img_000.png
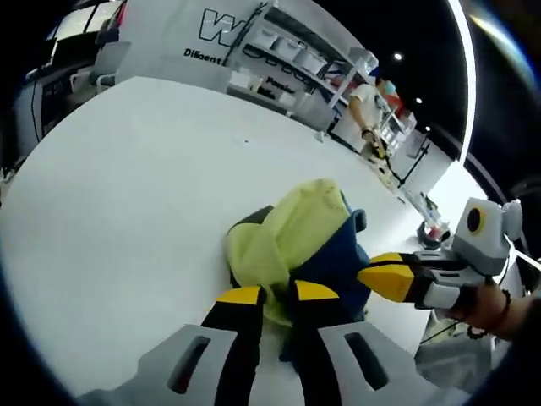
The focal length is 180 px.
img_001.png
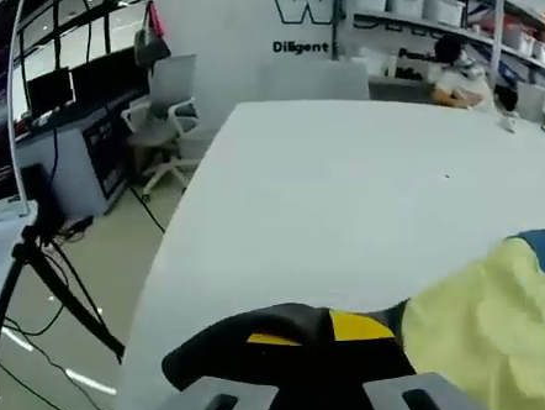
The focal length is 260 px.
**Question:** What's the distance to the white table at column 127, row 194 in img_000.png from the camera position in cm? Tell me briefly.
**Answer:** Estimated at 15.7 cm.

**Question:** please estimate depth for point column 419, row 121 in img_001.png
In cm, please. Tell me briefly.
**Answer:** Maybe 69.5 cm.

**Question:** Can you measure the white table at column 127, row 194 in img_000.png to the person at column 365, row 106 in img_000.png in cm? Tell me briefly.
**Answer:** Somewhere around 176.2 cm.

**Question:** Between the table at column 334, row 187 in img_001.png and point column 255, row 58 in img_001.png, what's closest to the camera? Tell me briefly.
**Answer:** The table at column 334, row 187 in img_001.png is nearer.

